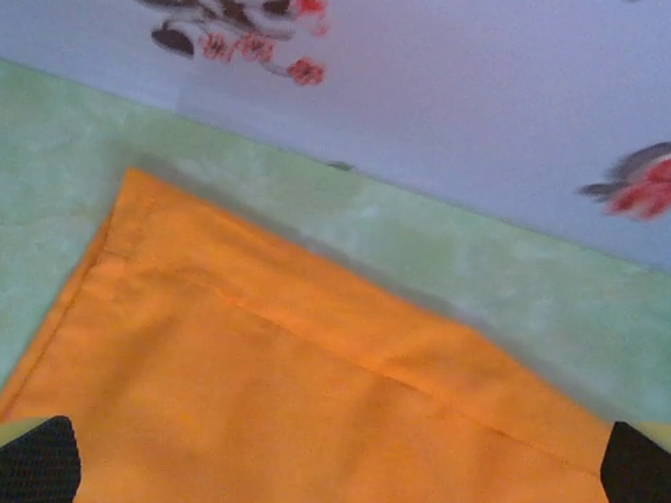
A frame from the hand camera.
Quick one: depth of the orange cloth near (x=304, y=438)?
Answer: Looks like 31.6 cm.
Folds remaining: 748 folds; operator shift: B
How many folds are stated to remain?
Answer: There are 748 folds remaining.
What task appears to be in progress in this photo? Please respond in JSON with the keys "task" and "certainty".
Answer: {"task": "handling or folding a piece of fabric", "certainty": "low"}
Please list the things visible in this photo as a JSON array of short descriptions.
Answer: ["orange cloth with stitched hems", "pale green mottled surface", "whitish surface with red and dark floral patterns", "two dark gripper tips"]
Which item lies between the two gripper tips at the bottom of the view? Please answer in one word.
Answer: Cloth
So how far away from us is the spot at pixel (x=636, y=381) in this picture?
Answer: It's 42.8 cm away.
